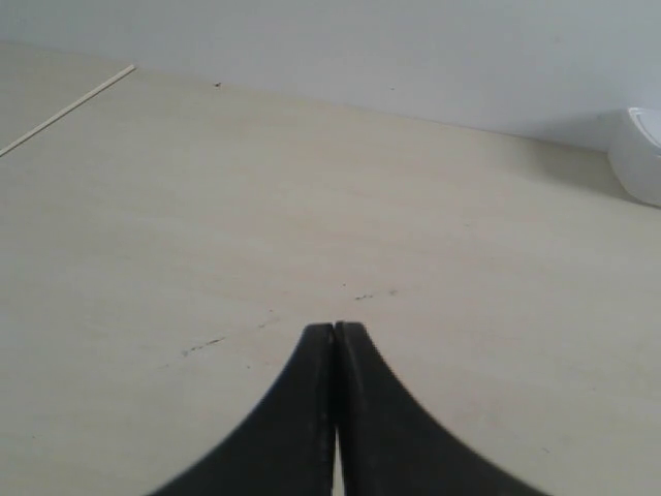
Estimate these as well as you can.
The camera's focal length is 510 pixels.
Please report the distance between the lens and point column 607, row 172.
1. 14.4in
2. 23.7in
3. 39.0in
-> 2
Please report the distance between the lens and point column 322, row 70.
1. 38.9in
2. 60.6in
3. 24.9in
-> 3
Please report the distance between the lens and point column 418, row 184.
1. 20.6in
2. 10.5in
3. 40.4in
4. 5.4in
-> 1
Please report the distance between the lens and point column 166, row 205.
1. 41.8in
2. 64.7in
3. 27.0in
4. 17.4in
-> 4
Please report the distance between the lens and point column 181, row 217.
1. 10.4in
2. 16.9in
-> 2
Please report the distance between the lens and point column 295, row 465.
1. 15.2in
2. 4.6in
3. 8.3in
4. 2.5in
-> 4
